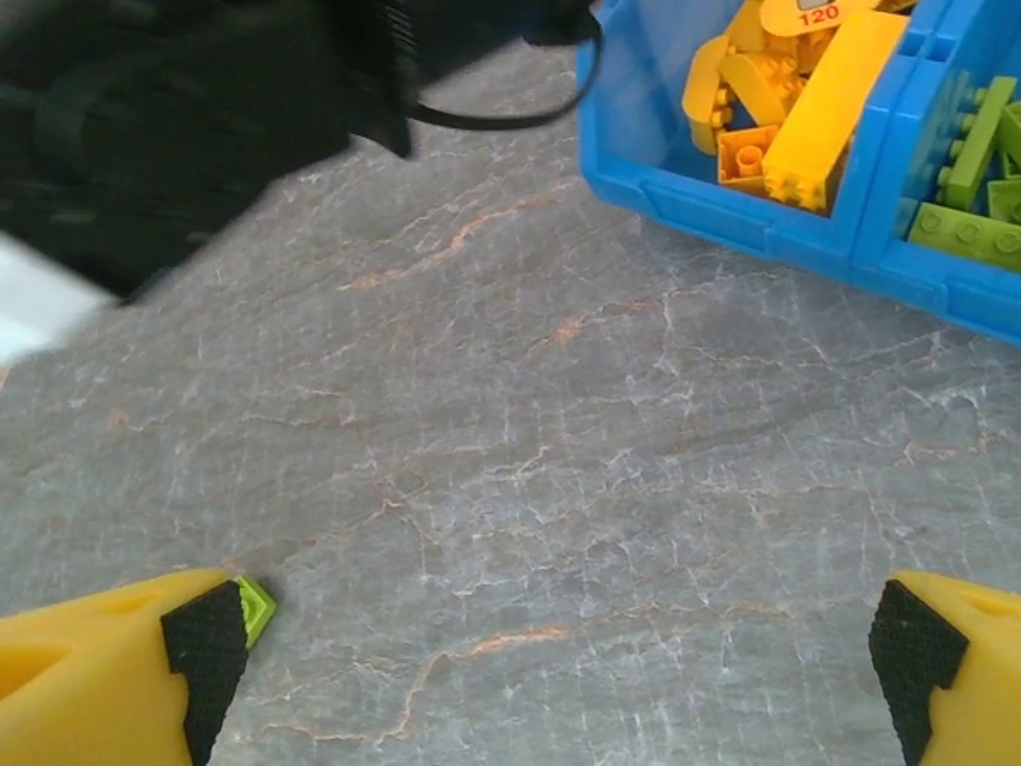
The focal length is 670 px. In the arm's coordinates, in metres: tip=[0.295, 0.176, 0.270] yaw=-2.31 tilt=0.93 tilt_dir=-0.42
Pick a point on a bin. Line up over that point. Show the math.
Bin: at (737, 218)
Going straight down, the gripper lands at: (768, 626)
Error right in the image: about 0.015 m, after correcting for the viewing angle (in raw pixels, the point is left of the landing spot)
Error up in the image: about 0.185 m
Image right, in the arm's axes = (cos(yaw), sin(yaw)) = (cos(-2.31), sin(-2.31)) = (-0.674, -0.739)
Image up, in the arm's axes = (-sin(yaw), cos(yaw)) = (0.739, -0.674)
Move = error right * image right + error up * image up = 0.015 * (-0.674, -0.739) + 0.185 * (0.739, -0.674) = (0.127, -0.136) m
Target = tip + move = (0.295, 0.176) + (0.127, -0.136) = (0.422, 0.040) m
Length of the move = sqrt(0.127^2 + (-0.136)^2) = 0.186 m
Lined up to begin with (within 0.02 m)? 0.186 >= 0.02, so no
